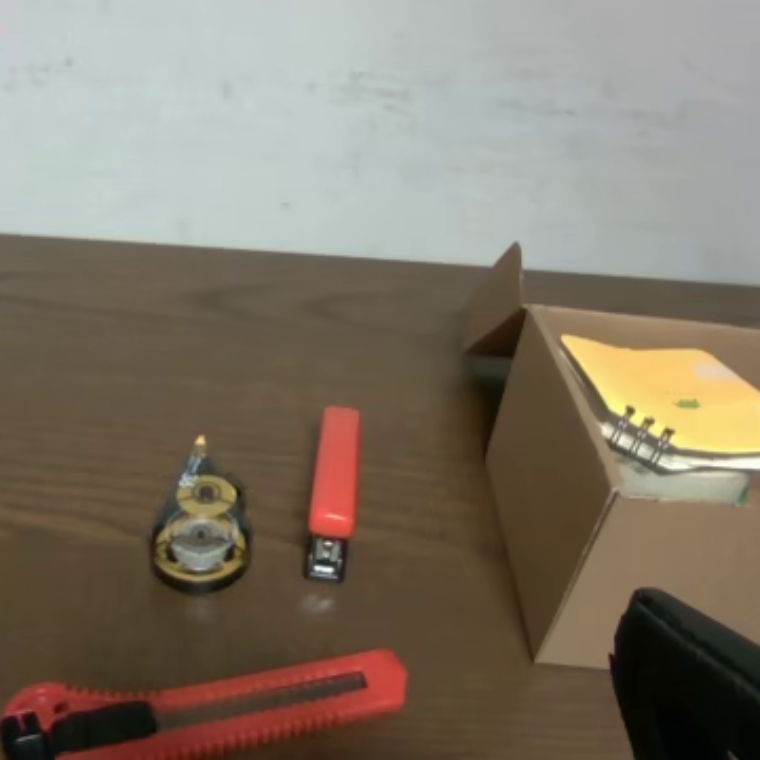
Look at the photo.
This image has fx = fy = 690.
### How much approach distance remains between the fingertips and the yellow spiral notebook?
The forward distance from the fingertips along the gripper's axis to the yellow spiral notebook is 17.5 cm.

### How far should the hand move laterally to line up with the yellow spiral notebook?
Compared with the fingertips, the yellow spiral notebook sits off to the side by 16.1 cm right.

